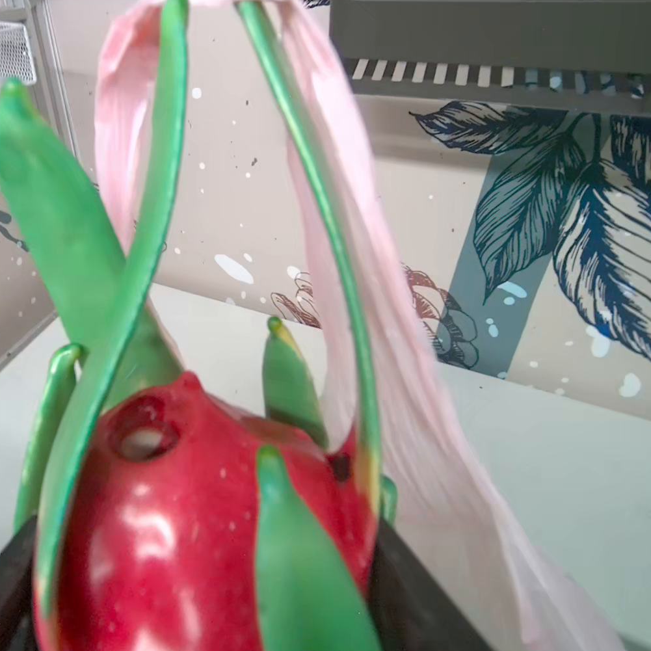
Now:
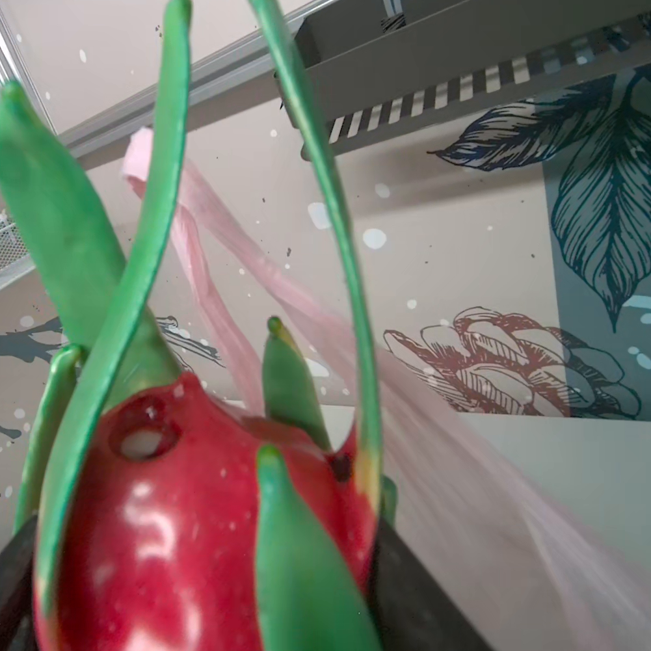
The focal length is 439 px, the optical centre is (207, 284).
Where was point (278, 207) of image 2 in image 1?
[258, 114]
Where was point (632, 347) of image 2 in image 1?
[489, 318]
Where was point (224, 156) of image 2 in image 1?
[221, 42]
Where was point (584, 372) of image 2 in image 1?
[451, 329]
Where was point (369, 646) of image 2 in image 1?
on the gripper
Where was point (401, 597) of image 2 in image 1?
on the gripper
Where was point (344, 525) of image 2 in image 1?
on the gripper
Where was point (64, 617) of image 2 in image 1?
on the gripper
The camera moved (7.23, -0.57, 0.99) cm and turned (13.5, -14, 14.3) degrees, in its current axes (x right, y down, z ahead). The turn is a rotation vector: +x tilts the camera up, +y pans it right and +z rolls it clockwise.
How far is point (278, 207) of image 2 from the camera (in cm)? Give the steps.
In image 1: (258, 114)
Lens distortion: small, but non-square pixels can throw off triangulation
Estimated depth ≈ 52.2 cm
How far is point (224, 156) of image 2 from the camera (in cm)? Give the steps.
In image 1: (221, 42)
Lens distortion: small, but non-square pixels can throw off triangulation
Estimated depth ≈ 52.5 cm
